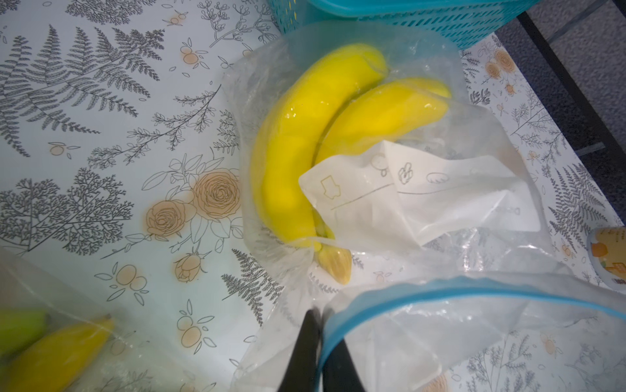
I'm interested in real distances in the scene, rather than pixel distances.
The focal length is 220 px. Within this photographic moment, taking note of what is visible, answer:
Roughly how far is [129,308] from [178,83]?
0.578 feet

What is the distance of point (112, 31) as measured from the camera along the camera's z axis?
7.79 inches

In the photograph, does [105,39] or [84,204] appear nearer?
[84,204]

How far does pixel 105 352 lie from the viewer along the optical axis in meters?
0.142

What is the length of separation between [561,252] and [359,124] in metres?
0.329

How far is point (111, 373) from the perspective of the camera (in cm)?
14.0

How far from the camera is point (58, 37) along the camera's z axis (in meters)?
0.185

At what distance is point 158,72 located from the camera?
0.199 meters

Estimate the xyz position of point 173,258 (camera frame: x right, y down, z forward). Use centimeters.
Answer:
(-10.8, 4.5, 16.5)

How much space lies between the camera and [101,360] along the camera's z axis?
0.140 m

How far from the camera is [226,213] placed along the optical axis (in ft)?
0.602

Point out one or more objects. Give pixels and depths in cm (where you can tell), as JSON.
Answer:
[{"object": "bag", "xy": [423, 342]}, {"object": "label", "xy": [423, 197], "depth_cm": 11.8}]

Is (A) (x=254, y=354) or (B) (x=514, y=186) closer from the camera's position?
(B) (x=514, y=186)

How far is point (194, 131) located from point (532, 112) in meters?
0.465

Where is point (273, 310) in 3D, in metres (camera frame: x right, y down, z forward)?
(-0.034, 0.086, 0.173)

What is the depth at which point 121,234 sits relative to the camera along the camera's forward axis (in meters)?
0.161

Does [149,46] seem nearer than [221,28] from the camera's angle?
Yes

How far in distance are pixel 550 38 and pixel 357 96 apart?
465 millimetres
